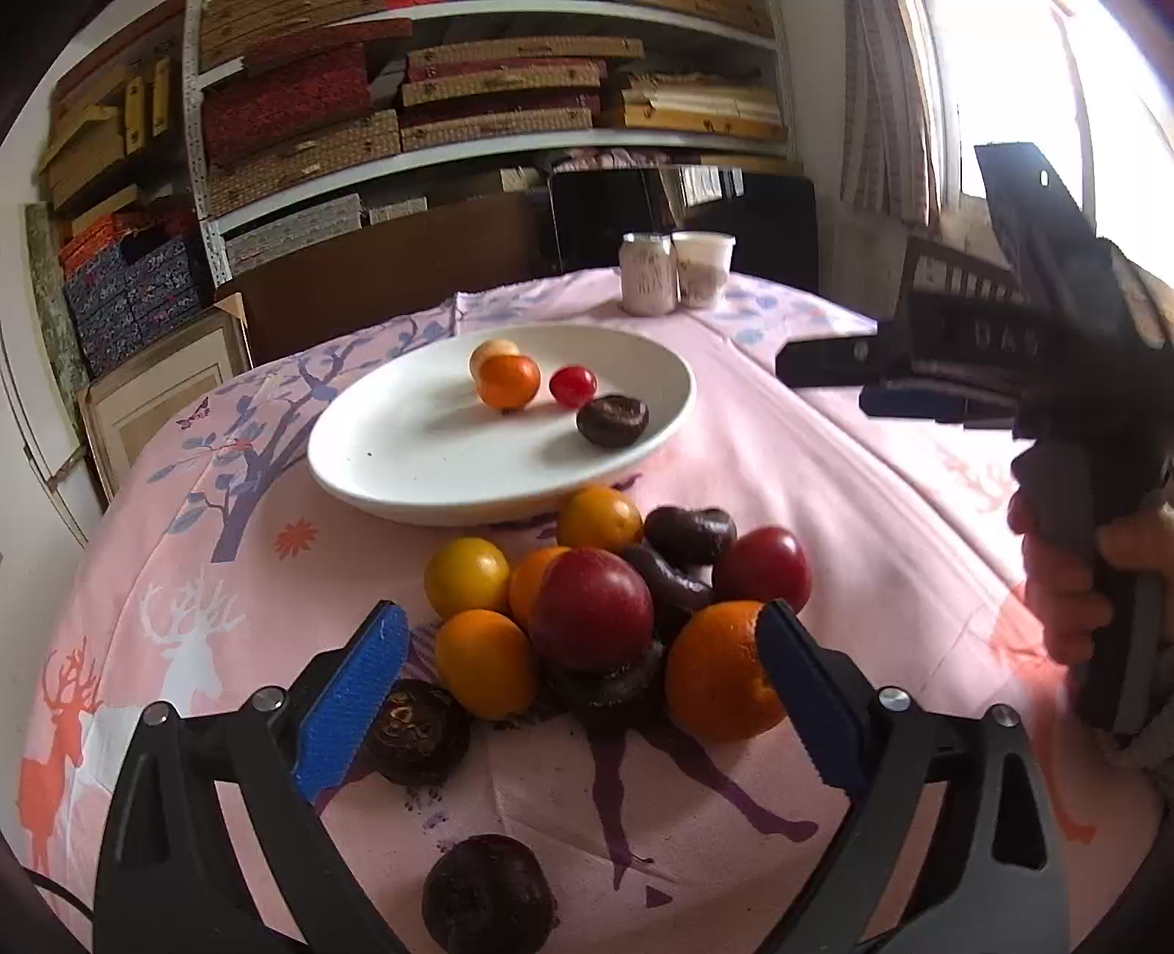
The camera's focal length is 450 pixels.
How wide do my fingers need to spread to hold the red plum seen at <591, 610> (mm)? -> 36 millimeters.
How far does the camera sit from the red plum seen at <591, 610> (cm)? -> 12.3 centimeters.
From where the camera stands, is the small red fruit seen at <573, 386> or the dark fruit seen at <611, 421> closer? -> The dark fruit.
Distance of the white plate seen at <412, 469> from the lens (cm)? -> 26.6 centimeters.
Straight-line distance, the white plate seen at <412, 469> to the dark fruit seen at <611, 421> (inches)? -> 4.9 inches.
